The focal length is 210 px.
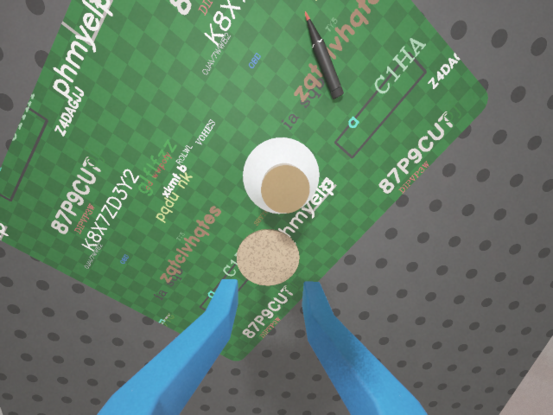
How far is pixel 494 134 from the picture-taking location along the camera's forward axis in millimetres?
273

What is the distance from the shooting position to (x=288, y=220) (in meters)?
0.30

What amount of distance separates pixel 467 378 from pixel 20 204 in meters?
0.79

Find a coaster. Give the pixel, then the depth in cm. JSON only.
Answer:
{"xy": [268, 257], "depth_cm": 31.0}

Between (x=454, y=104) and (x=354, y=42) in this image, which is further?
(x=454, y=104)

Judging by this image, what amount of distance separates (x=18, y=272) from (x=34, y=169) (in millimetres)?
165

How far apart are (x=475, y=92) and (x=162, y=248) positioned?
45.7 centimetres

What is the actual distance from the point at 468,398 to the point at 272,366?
0.41 metres

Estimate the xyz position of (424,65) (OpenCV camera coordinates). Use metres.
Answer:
(0.173, -0.166, 0.246)

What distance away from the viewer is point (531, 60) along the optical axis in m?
0.25

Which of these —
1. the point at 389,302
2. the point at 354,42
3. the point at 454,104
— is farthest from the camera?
the point at 389,302

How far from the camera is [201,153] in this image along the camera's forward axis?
0.27m

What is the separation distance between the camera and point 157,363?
0.243 ft

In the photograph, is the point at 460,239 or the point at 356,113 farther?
the point at 460,239

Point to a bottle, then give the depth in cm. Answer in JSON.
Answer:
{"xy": [282, 179], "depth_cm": 12.6}

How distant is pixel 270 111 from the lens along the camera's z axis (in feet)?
0.84

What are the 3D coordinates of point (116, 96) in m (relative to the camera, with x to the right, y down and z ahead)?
(-0.186, -0.129, 0.245)

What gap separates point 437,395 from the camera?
16.51 inches

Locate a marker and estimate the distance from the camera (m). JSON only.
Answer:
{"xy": [324, 60], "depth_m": 0.230}

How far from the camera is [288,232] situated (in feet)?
0.99
